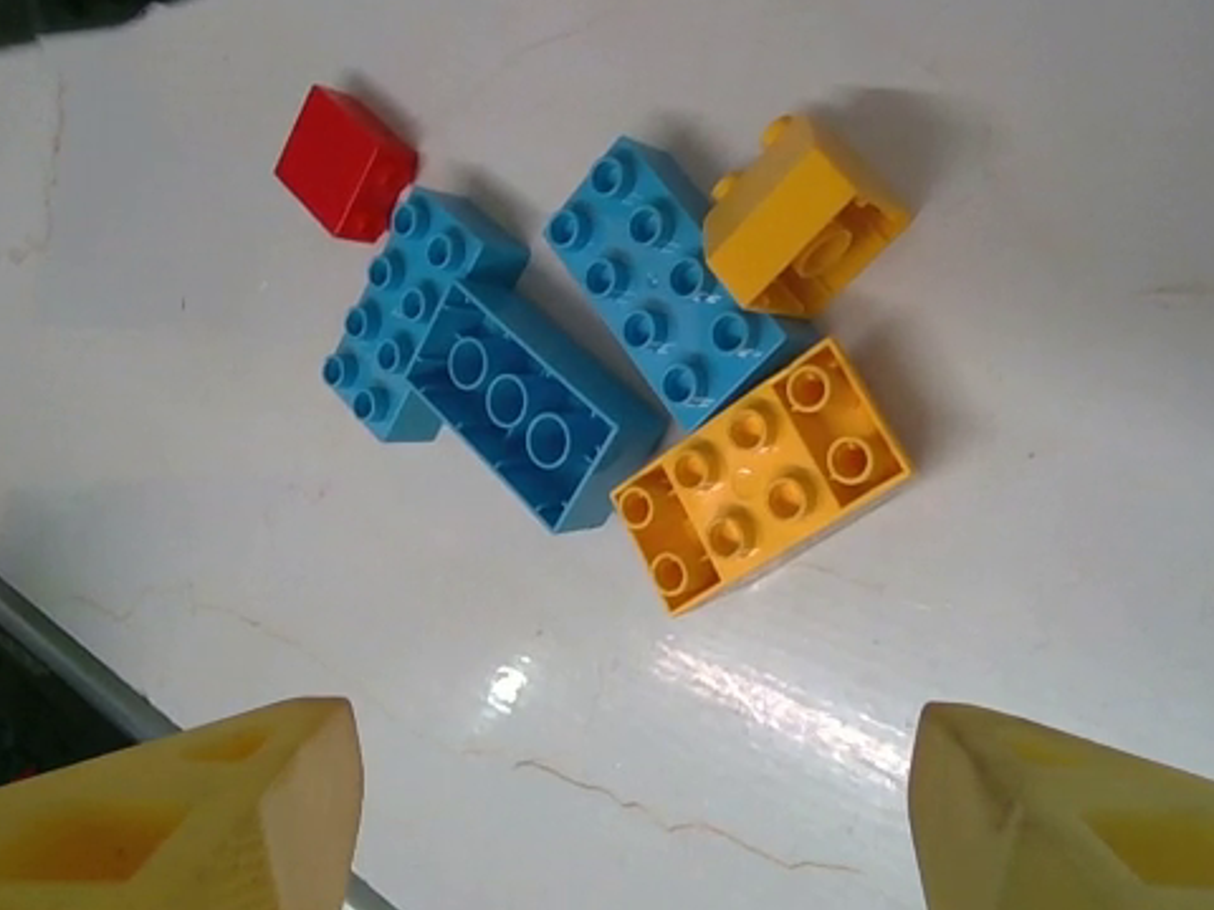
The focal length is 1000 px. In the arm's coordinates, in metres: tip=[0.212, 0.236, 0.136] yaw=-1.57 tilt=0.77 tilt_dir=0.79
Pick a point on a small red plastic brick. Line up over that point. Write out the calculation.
Small red plastic brick: pixel (350, 168)
Spot straight below the gripper: (990, 589)
Error right in the picture ≈ -0.172 m
Error up in the picture ≈ 0.106 m
Picture right, in the arm's axes = (cos(yaw), sin(yaw)) = (cos(-1.57), sin(-1.57)) = (0.001, -1.000)
Picture up, in the arm's axes = (-sin(yaw), cos(yaw)) = (1.000, 0.001)
Move = error right × picture right + error up × picture up = -0.172 × (0.001, -1.000) + 0.106 × (1.000, 0.001) = (0.106, 0.172) m
Goal = tip + move = (0.212, 0.236) + (0.106, 0.172) = (0.318, 0.408) m
Distance to move = √(0.106² + 0.172²) = 0.202 m
Lined up already (within 0.02 m)? 0.202 ≥ 0.02, so no
